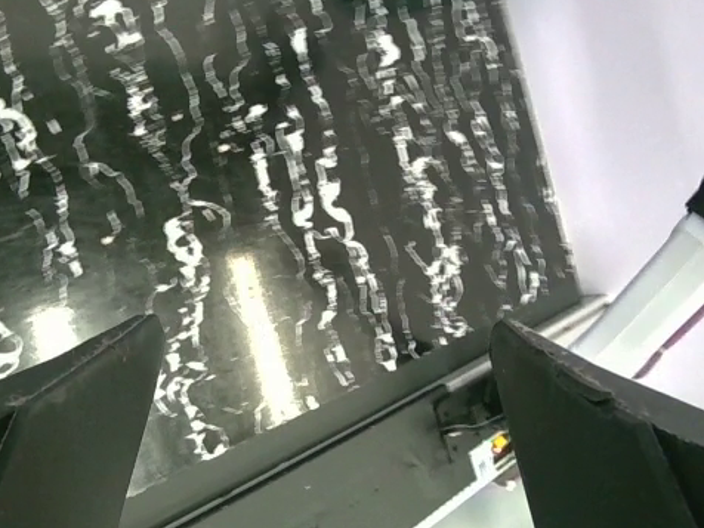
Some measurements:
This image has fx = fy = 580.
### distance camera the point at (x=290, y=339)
Around 54.3 centimetres

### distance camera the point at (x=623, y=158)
Around 83.1 centimetres

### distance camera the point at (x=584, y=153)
Around 86.9 centimetres

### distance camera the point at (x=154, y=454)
Around 45.3 centimetres

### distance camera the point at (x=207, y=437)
Around 48.1 centimetres

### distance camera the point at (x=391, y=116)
Around 65.7 centimetres

